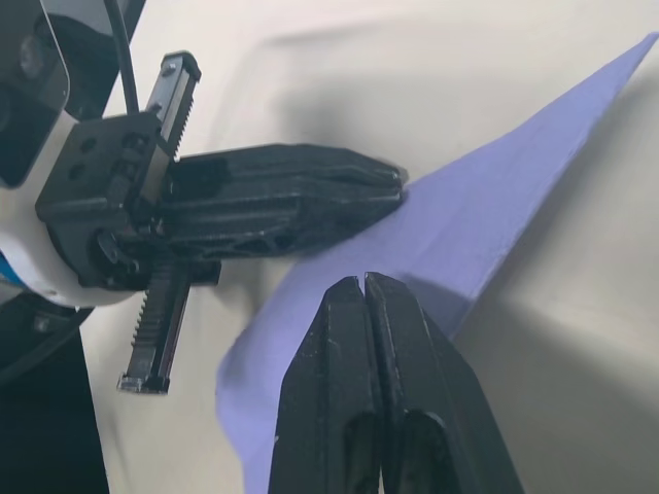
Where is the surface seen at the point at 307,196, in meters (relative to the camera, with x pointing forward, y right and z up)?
(0.113, -0.006, 0.013)

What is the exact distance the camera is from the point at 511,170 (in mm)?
96

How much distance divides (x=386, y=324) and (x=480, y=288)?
0.093ft

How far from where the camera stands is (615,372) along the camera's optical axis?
0.270ft

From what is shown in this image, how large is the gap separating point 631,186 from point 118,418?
0.786 feet

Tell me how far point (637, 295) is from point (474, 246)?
0.034m

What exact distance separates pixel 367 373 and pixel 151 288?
0.100m

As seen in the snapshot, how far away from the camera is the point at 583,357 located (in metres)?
0.086

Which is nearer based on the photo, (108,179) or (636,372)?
(636,372)

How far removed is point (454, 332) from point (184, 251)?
0.288 ft

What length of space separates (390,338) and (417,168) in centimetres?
7.2

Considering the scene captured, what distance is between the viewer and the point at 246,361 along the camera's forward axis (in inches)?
5.84

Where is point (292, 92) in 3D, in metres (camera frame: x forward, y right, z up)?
(0.198, -0.018, 0.075)

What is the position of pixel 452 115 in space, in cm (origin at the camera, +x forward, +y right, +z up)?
(12.3, 3.8, 3.9)

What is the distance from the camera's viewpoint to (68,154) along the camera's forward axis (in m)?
0.124

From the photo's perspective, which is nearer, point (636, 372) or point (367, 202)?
point (636, 372)

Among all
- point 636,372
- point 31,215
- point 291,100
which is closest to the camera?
point 636,372

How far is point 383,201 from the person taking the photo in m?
0.119

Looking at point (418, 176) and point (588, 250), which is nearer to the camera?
point (588, 250)

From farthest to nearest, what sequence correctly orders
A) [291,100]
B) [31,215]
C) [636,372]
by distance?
[291,100] > [31,215] > [636,372]

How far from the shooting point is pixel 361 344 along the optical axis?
67mm

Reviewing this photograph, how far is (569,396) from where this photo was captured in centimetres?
8.6

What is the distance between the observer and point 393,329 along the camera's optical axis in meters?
0.069
